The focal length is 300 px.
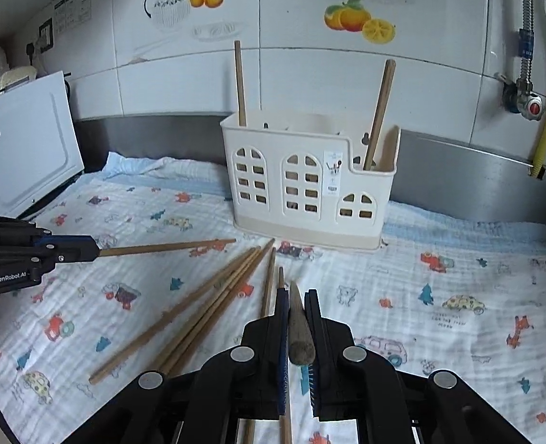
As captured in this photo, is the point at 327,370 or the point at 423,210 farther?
the point at 423,210

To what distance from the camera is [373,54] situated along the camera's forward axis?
1.122 feet

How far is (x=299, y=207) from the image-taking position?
13.05 inches

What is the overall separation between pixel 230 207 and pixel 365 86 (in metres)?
0.26

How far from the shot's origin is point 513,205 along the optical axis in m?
0.34

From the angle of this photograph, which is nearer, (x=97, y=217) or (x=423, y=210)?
(x=423, y=210)

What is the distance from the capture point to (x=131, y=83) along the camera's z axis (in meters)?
0.50

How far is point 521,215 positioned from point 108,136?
0.81m

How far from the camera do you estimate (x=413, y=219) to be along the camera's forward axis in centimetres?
39.0

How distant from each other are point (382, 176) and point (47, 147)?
0.62m

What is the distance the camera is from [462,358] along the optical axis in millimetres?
208

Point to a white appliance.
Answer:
(30, 147)

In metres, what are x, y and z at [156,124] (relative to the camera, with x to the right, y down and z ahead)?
(-0.222, -0.183, 0.505)

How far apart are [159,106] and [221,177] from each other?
207mm

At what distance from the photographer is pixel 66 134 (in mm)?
508

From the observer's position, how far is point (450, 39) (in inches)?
11.26

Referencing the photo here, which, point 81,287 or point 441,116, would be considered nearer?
point 81,287

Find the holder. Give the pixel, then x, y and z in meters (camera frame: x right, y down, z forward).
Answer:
(308, 190), at (0.038, -0.033, 0.315)

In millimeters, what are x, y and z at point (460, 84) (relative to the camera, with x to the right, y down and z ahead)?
(255, -192, 315)
